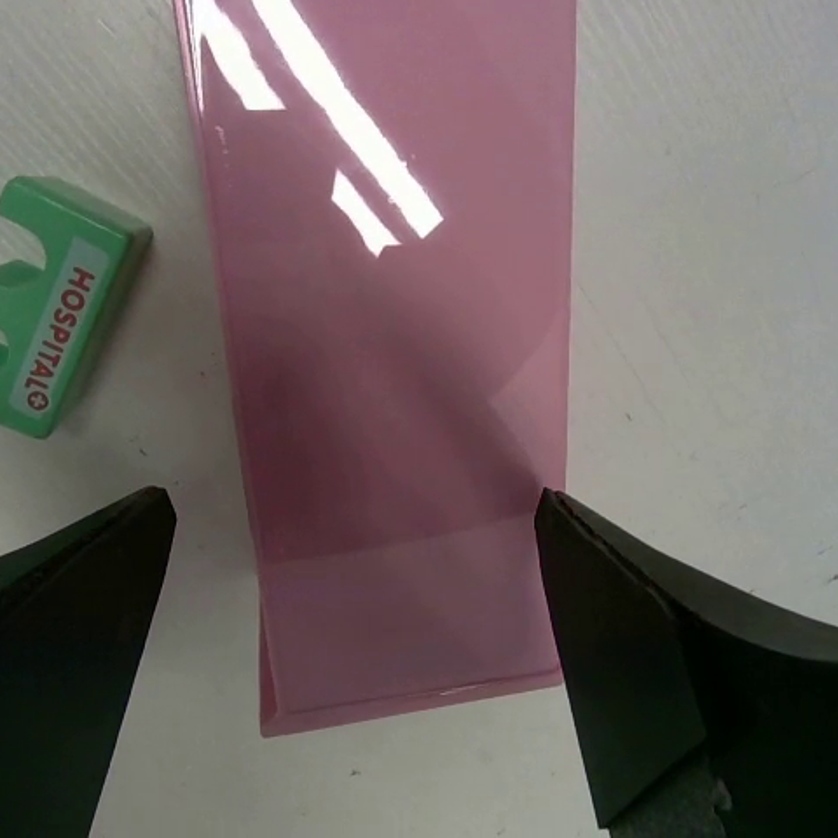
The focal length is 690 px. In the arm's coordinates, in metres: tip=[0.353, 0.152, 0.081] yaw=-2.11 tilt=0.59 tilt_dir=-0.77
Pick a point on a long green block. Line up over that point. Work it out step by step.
Long green block: at (54, 309)
Going straight down, the gripper lands at: (329, 412)
Offset right in the picture ~ -0.069 m
Offset up in the picture ~ 0.038 m
Picture right, in the arm's axes = (cos(yaw), sin(yaw)) = (cos(-2.11), sin(-2.11)) = (-0.513, -0.858)
Picture up, in the arm's axes = (-sin(yaw), cos(yaw)) = (0.858, -0.513)
Move = offset right * picture right + offset up * picture up = -0.069 * (-0.513, -0.858) + 0.038 * (0.858, -0.513) = (0.068, 0.040) m
Target = tip + move = (0.353, 0.152) + (0.068, 0.040) = (0.421, 0.192) m
Distance to move = sqrt(0.068**2 + 0.040**2) = 0.079 m
Lined up before moving (within 0.02 m)? 0.079 >= 0.02, so no
